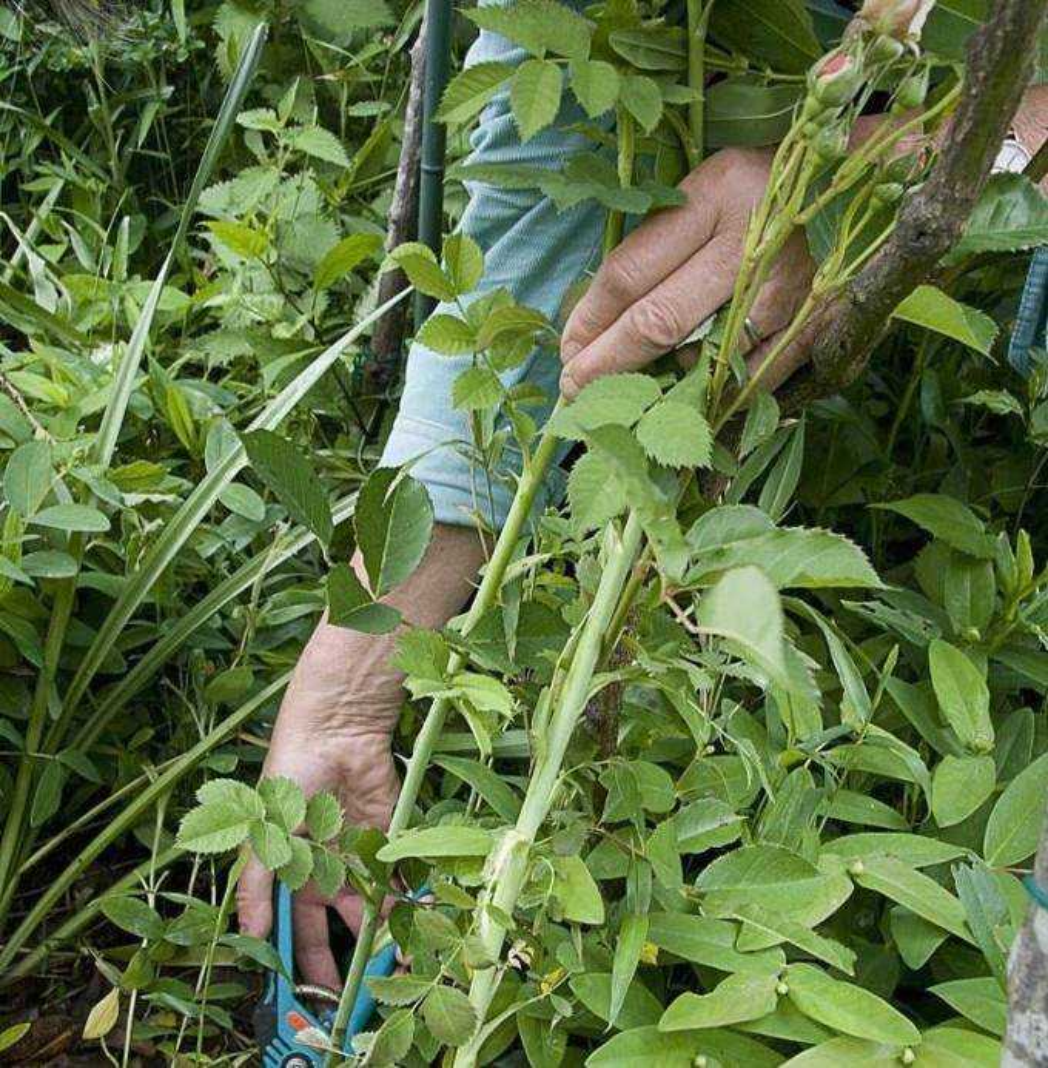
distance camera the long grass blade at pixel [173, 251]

51.4 inches

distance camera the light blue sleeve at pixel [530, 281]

42.0 inches

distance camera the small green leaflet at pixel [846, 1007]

32.5 inches

